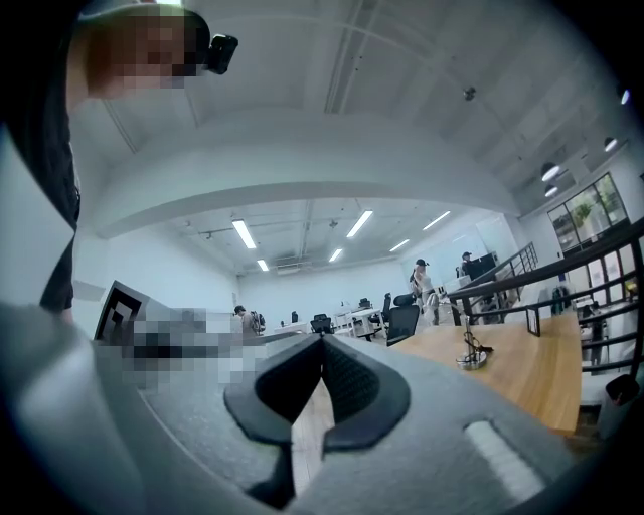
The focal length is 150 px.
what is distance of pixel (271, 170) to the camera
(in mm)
About 1058 mm.
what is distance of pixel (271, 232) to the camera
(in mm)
About 3900 mm.
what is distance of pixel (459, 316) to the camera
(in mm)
About 1085 mm.
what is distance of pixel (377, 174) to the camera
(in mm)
About 1272 mm.
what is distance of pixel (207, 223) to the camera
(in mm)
About 2817 mm.
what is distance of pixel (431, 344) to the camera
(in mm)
About 851 mm.
